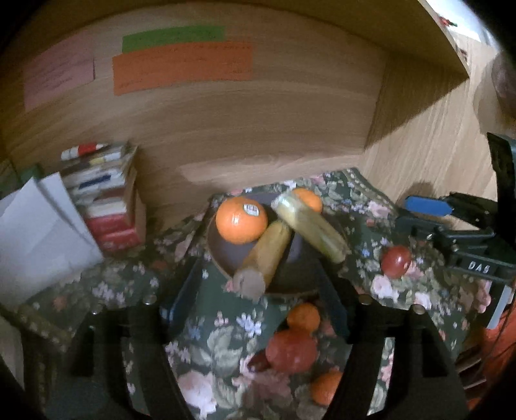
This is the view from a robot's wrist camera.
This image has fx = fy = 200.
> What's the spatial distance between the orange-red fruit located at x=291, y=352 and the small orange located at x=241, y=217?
Close to 0.155 m.
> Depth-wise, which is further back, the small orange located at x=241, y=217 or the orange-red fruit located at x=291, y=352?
It's the small orange.
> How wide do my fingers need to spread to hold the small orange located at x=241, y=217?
Roughly 0.063 m.
